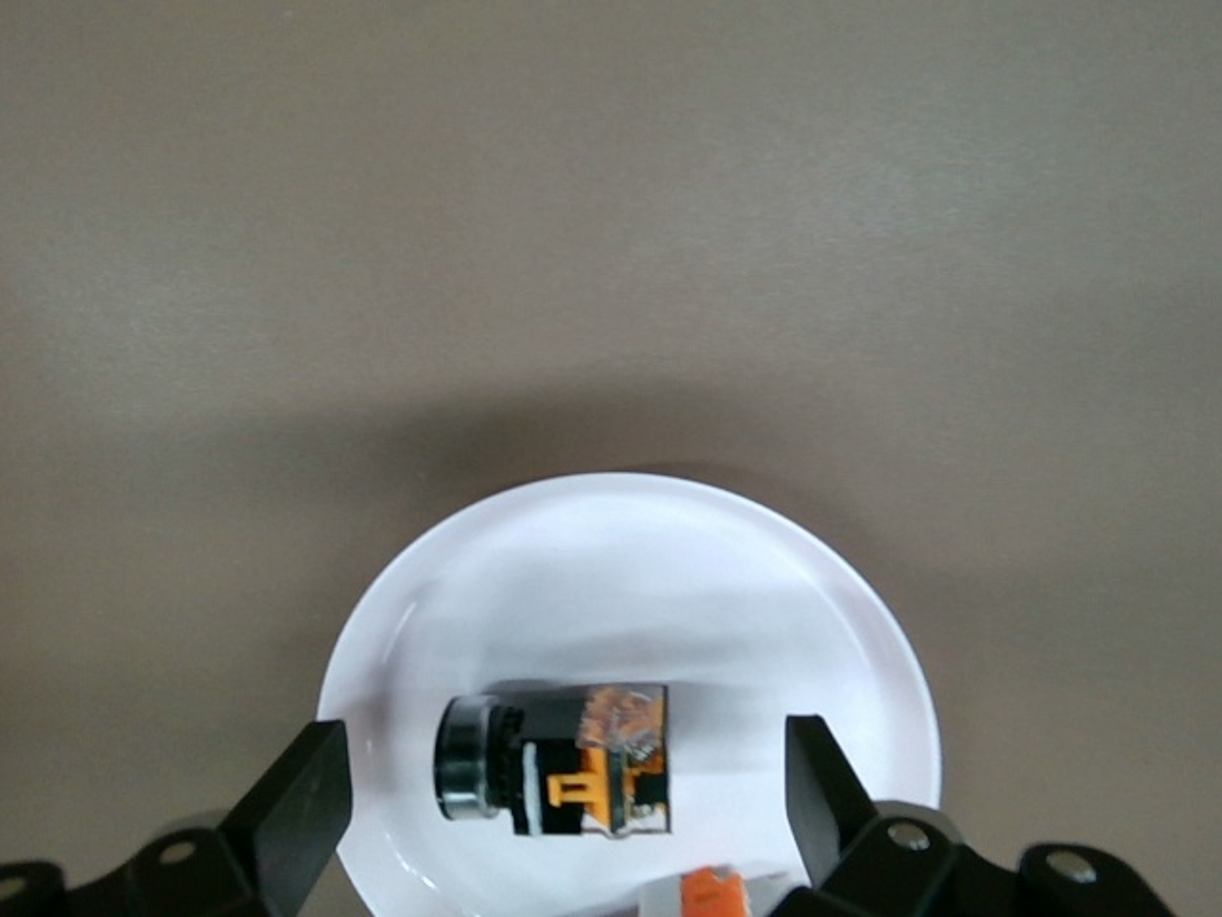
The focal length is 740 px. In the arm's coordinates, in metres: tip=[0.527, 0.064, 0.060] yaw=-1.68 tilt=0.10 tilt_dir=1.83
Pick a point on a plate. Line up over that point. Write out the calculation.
Plate: at (587, 577)
Going straight down, the gripper lands at: (597, 626)
Offset right in the image ≈ -0.003 m
Offset up in the image ≈ 0.016 m
Image right, in the arm's axes = (cos(yaw), sin(yaw)) = (cos(-1.68), sin(-1.68)) = (-0.109, -0.994)
Image up, in the arm's axes = (-sin(yaw), cos(yaw)) = (0.994, -0.109)
Move = offset right * image right + offset up * image up = -0.003 * (-0.109, -0.994) + 0.016 * (0.994, -0.109) = (0.016, 0.001) m
Goal = tip + move = (0.527, 0.064) + (0.016, 0.001) = (0.543, 0.065) m
Length of the move = sqrt(0.016^2 + 0.001^2) = 0.016 m
Already lined up (within 0.02 m)? 0.016 < 0.02, so yes
